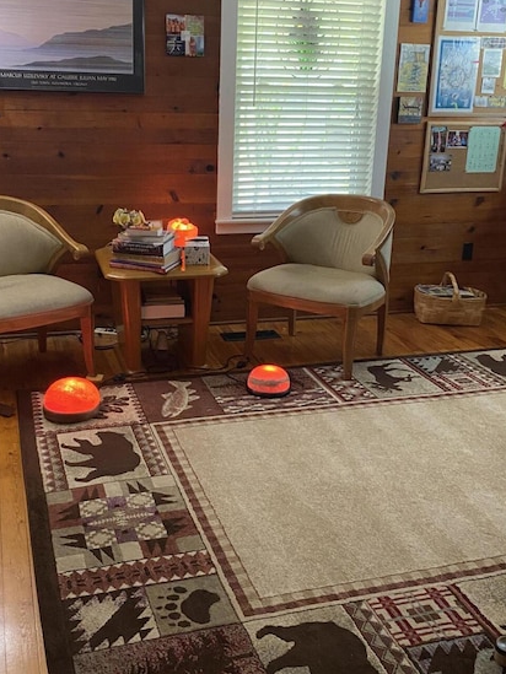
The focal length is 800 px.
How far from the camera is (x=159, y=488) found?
2944 mm

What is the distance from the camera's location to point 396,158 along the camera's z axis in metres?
4.81

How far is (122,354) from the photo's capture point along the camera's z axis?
4.25 m

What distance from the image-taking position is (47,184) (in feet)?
13.8

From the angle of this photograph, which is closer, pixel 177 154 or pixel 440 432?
pixel 440 432

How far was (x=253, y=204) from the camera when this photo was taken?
461cm

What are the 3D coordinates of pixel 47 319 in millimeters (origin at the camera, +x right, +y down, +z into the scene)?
(-932, -78, 3623)

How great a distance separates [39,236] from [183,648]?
244cm

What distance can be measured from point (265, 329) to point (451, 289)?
121cm

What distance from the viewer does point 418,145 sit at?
483 centimetres

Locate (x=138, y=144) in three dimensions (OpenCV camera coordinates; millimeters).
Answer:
(-619, -1039, 4290)

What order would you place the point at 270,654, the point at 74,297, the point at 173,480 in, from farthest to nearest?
the point at 74,297
the point at 173,480
the point at 270,654

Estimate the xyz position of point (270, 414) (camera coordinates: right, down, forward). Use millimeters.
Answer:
(79, 343, 3582)

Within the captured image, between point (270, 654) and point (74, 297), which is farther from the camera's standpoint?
point (74, 297)

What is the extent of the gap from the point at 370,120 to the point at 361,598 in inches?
123

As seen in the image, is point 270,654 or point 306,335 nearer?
point 270,654

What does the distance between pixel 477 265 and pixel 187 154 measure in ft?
6.78

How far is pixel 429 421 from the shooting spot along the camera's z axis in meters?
3.54

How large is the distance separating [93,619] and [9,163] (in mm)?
2647

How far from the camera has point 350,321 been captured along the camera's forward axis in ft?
12.7

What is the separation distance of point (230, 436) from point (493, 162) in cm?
275

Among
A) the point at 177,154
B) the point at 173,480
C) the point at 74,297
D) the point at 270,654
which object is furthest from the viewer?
the point at 177,154

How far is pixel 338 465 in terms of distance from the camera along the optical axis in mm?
3133
